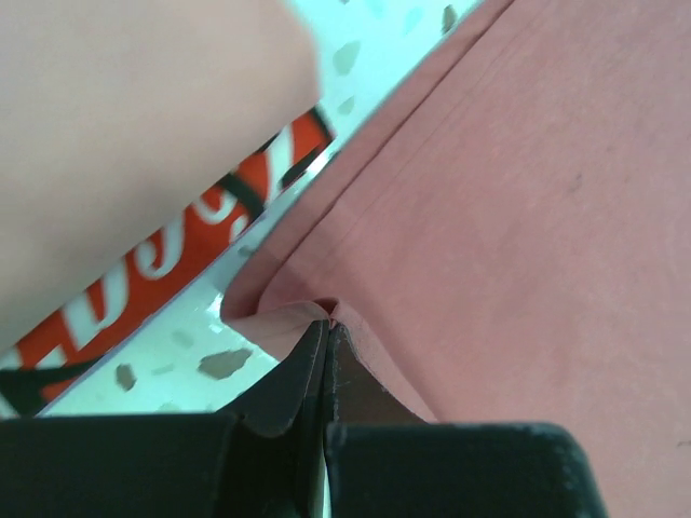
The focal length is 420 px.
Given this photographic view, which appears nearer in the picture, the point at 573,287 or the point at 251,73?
the point at 251,73

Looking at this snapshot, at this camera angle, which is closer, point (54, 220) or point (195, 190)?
point (54, 220)

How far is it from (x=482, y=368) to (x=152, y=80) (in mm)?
234

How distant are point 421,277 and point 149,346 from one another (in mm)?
140

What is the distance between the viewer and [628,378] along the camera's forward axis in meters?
0.303

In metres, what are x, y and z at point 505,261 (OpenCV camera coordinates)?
(0.088, 0.000, 0.241)

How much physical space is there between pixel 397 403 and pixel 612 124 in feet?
0.785

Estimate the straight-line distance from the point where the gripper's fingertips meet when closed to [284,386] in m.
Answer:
0.059

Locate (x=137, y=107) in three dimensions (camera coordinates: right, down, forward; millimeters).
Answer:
(-48, -35, 93)

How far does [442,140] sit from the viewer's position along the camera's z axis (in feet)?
0.694

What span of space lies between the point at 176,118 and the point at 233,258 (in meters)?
0.108

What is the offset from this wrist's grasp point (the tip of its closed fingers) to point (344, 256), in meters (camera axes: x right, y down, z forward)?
(0.004, -0.027, 0.060)

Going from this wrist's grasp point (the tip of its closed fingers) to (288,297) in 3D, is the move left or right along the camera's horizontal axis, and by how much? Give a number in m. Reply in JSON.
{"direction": "left", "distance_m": 0.023}

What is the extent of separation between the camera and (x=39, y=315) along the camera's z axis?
106 millimetres

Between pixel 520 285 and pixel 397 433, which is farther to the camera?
pixel 520 285

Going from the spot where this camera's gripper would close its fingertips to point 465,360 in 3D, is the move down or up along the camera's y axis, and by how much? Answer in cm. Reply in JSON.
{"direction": "down", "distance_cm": 3.5}

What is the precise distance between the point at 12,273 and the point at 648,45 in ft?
1.009

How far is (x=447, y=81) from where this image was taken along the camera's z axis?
20.6cm

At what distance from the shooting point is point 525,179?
0.764ft

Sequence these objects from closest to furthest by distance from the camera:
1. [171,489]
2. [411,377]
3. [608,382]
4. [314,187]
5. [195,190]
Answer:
[171,489]
[195,190]
[314,187]
[411,377]
[608,382]

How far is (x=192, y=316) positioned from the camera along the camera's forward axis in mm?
200

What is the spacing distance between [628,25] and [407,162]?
0.149m

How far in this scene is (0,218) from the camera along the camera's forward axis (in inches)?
3.44

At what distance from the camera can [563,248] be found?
0.831ft

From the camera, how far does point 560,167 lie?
0.238 meters

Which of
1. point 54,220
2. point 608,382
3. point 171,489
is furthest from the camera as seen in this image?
point 608,382

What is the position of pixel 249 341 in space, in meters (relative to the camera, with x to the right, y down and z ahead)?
(-0.052, 0.040, 0.212)
